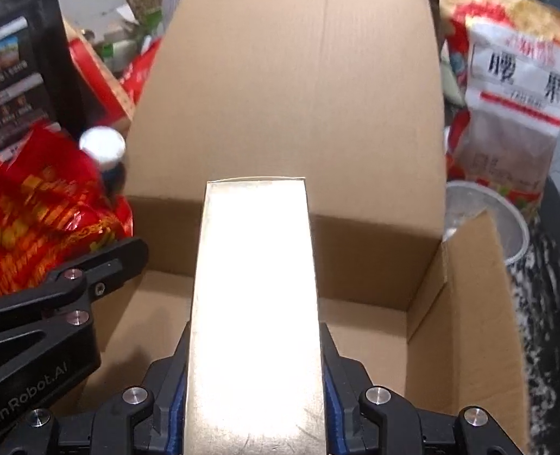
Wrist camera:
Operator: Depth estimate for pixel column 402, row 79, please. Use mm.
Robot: 205
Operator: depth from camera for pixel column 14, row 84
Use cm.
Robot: 19.1
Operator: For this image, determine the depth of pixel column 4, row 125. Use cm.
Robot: 20.3
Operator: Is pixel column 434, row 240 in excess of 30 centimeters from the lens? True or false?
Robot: False.
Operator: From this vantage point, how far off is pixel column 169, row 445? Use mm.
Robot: 60
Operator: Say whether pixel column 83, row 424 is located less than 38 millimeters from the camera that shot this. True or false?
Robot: False.
